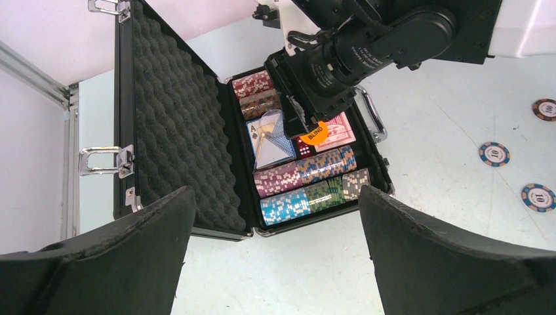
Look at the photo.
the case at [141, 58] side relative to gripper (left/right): left
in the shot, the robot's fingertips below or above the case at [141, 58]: below
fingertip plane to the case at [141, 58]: 211 millimetres
